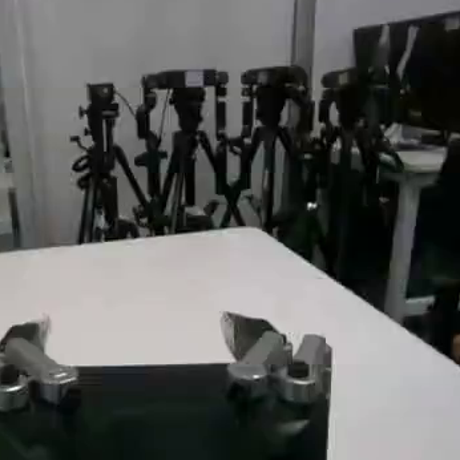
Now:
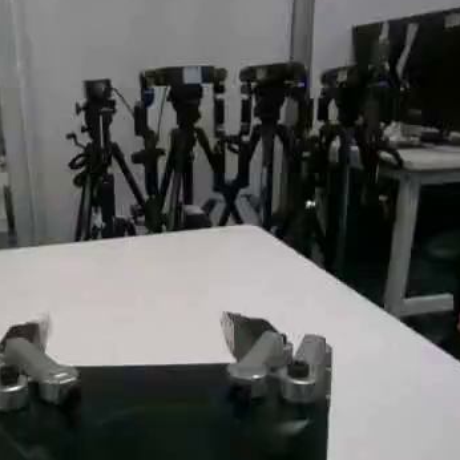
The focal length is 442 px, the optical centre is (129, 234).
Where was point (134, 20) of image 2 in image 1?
out of view
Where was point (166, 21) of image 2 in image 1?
out of view
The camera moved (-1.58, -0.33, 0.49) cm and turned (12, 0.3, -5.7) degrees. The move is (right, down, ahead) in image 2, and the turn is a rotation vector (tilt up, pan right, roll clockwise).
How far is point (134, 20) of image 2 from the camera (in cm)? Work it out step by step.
In image 1: out of view, so can't triangulate
Estimated depth ≈ 168.7 cm
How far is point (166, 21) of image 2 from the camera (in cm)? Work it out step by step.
In image 1: out of view, so can't triangulate
Estimated depth ≈ 170.8 cm
